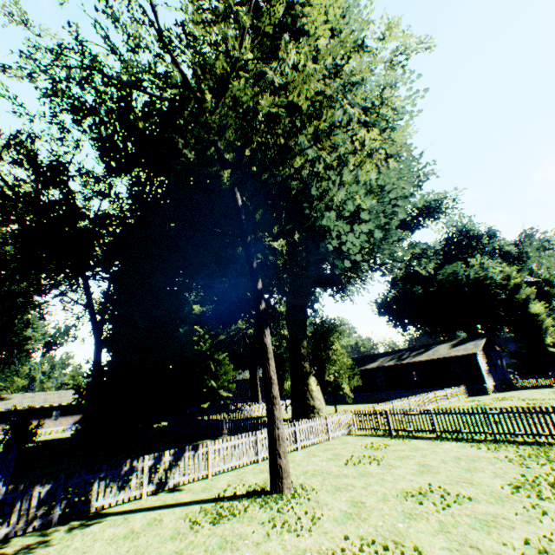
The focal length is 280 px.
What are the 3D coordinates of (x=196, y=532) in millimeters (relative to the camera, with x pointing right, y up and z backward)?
(-2019, -6338, -6910)

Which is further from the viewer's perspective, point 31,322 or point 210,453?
point 31,322

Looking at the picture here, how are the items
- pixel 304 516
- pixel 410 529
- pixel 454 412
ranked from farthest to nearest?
pixel 454 412 → pixel 304 516 → pixel 410 529

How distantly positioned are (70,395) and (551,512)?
61.2 m

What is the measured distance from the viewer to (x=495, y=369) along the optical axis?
1332 inches

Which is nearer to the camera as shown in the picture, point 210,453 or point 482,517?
point 482,517

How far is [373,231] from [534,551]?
1908 cm

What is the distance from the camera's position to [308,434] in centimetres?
1538

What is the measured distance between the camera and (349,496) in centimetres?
798

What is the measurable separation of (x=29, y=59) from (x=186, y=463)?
1597 cm

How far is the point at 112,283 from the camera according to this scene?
65.4ft

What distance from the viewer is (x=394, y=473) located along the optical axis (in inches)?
370

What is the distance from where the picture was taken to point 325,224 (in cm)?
1550

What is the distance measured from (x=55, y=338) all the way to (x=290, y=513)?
51595mm

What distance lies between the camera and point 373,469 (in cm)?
1007

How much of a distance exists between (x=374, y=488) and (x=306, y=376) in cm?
1644

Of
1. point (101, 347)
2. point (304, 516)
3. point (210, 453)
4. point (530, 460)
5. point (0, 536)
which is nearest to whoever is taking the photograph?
point (304, 516)

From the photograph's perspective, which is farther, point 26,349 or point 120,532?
point 26,349

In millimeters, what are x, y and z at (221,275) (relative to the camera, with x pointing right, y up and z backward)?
(-4170, 162, -20688)

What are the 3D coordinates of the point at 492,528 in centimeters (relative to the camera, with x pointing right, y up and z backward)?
(438, -510, -564)

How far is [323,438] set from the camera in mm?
15711

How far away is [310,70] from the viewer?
36.8 ft

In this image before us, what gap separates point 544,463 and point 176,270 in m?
23.7
